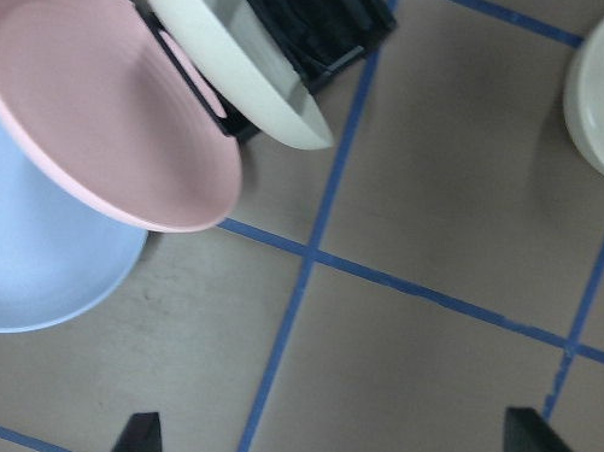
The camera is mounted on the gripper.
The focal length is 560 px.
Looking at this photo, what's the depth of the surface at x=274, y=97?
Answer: 28.6 cm
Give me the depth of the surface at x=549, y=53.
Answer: 47.0 cm
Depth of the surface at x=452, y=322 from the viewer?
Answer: 48.9 cm
